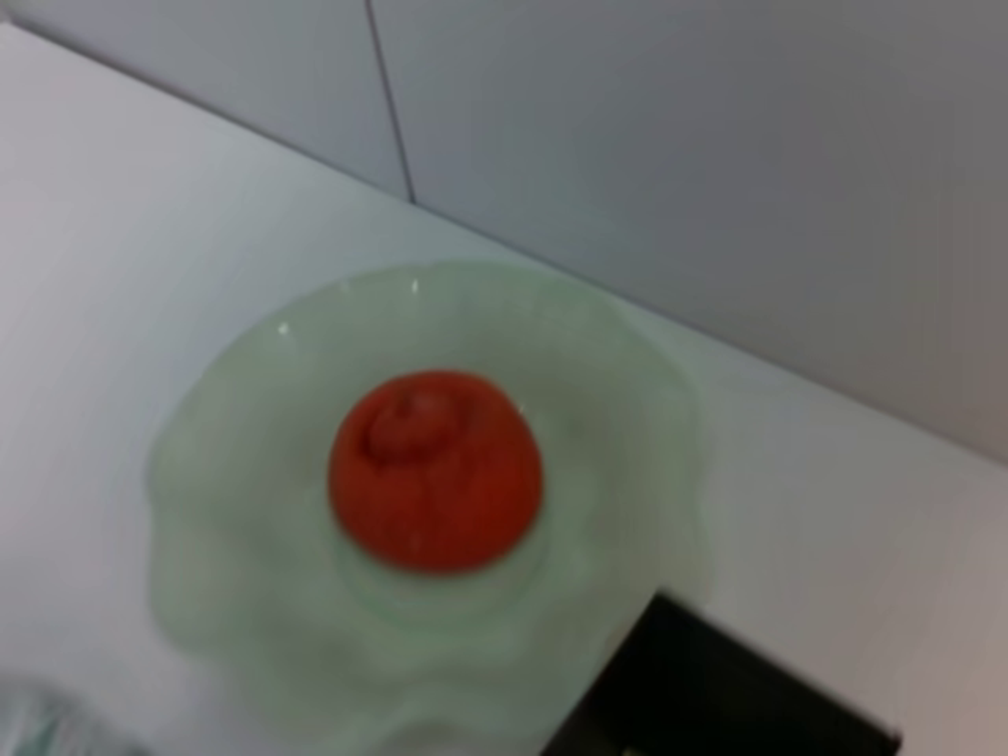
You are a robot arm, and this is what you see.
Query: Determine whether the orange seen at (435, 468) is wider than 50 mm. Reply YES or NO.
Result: YES
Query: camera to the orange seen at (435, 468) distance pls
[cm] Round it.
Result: 36
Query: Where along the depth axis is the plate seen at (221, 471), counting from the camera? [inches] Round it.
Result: 15
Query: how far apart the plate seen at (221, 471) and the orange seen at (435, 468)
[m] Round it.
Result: 0.09
